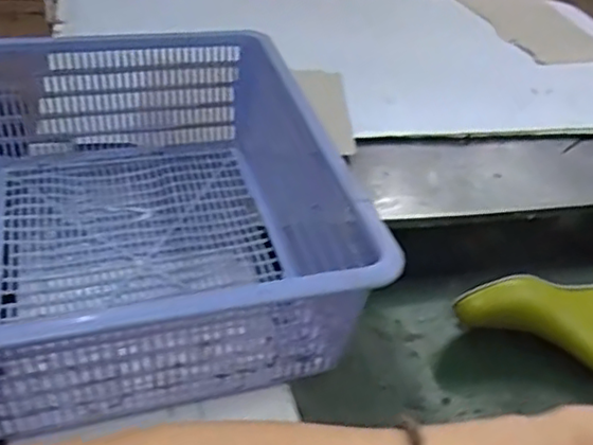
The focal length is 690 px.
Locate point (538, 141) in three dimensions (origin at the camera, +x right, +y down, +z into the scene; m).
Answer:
(0.380, -0.127, 1.061)

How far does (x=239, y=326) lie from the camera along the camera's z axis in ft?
1.744

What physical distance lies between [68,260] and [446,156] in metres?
0.552

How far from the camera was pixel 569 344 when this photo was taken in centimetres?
73.3

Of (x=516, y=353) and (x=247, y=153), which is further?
(x=247, y=153)

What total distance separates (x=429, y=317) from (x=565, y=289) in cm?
15.4

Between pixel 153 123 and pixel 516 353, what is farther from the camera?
pixel 153 123

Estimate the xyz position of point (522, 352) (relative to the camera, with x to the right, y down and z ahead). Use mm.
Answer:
(250, 143, 748)

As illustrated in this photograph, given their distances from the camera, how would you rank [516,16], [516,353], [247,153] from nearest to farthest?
[516,353] → [247,153] → [516,16]

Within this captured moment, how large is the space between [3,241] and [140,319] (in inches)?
13.84

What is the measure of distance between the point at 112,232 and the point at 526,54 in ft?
3.016

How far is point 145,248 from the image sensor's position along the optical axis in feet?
2.551

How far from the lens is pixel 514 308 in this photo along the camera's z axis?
0.726 metres

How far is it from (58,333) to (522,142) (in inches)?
31.89

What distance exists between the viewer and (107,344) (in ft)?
1.660

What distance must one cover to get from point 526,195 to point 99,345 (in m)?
0.654

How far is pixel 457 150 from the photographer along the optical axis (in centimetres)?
103.4

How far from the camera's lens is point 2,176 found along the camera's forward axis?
840 mm

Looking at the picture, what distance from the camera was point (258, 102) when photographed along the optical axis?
904 millimetres

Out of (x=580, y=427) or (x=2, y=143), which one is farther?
(x=2, y=143)

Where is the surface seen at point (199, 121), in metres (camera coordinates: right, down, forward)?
(-0.124, -0.130, 0.905)

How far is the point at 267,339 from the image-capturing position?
55.8 centimetres

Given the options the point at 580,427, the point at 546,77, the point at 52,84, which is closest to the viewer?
the point at 580,427
